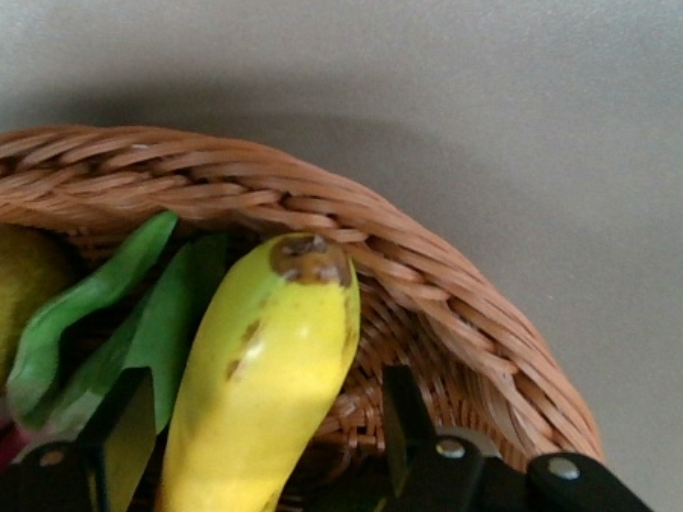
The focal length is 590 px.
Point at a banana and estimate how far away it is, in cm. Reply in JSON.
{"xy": [269, 360], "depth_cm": 12.0}
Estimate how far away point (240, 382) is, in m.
0.123
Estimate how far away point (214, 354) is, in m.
0.125
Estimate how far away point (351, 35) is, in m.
0.190
